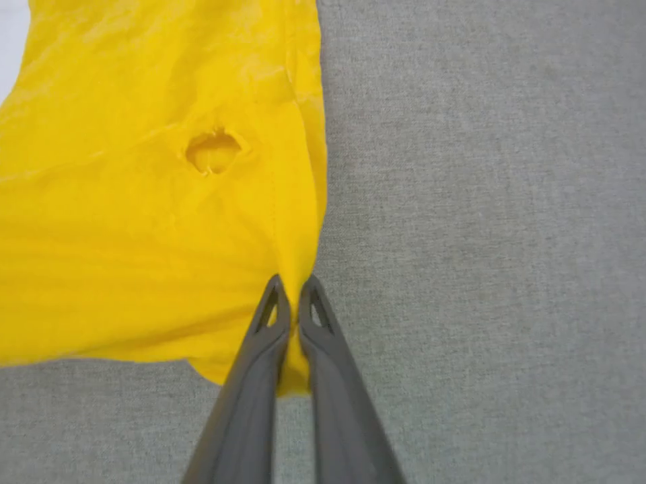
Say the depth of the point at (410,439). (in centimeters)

14.3 cm

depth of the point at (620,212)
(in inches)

6.8 in

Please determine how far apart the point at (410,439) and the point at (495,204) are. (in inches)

4.4 in

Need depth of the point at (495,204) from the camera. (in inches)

6.3 in

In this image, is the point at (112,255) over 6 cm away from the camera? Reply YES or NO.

YES

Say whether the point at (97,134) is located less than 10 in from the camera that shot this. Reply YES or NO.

YES

